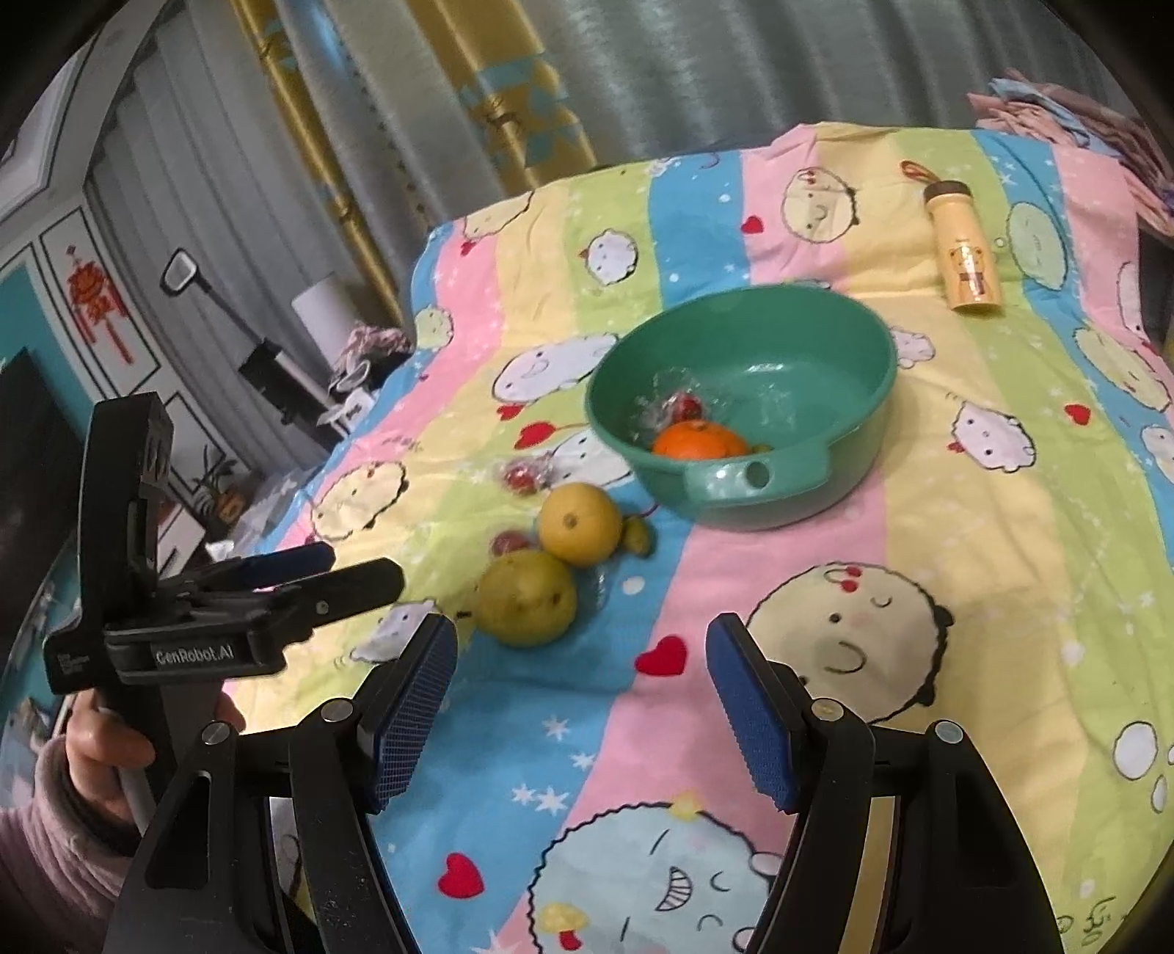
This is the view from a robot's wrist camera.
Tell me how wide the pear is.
Approx. 60 mm.
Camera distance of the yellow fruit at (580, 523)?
Approx. 258 mm.
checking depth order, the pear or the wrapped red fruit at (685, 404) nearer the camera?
The pear.
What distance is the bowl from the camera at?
Approx. 303 mm.
